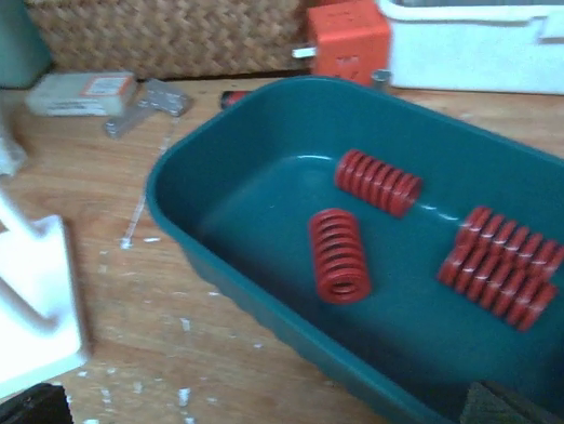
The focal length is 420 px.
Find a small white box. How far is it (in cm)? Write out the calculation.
Location: (86, 92)
Endpoints: (29, 93), (133, 93)
Apparent size = 133 - 29 = 104 px
True size ≈ 10.3 cm
Depth = focal length × true size / apparent size = 420 × 10.3 / 104 = 41.6 cm
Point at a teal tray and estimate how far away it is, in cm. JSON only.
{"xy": [236, 191], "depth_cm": 30.6}
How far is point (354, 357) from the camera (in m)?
0.163
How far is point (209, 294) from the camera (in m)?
0.266
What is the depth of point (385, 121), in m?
0.274
